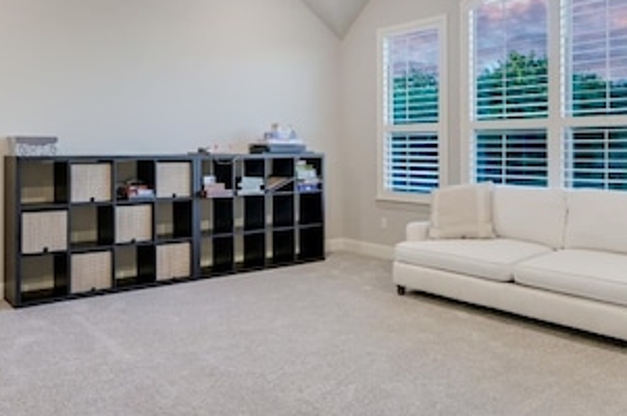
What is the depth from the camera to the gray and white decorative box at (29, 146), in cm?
464.3
